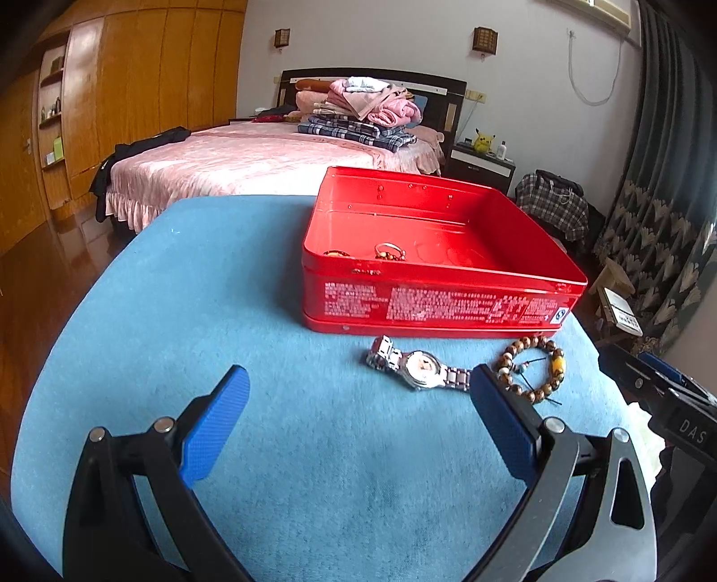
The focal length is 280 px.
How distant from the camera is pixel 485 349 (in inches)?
8.06

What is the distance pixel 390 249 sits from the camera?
0.304 metres

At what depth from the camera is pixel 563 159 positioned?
5.203ft

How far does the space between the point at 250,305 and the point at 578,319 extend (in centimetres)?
147.2

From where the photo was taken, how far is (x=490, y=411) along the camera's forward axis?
0.276 ft

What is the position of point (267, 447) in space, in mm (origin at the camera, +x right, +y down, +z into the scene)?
(-52, 86, 131)

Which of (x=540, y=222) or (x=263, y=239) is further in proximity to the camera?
(x=540, y=222)

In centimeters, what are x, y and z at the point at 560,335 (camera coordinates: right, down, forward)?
(20.3, 4.3, 22.4)

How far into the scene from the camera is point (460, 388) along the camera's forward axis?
17.3 centimetres

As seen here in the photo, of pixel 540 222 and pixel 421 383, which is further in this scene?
pixel 540 222

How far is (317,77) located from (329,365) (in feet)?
9.742

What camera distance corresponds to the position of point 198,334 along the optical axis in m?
0.183

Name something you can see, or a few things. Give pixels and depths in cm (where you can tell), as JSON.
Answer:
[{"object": "ring", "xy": [388, 247]}, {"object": "open red tin", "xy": [429, 291], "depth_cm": 17.8}, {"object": "blue-covered bench", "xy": [215, 286], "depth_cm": 22.6}]

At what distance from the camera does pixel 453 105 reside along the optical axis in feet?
5.797

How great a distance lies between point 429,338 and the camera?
0.686 feet

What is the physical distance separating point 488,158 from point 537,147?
599 millimetres

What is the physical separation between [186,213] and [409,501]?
43.3 centimetres
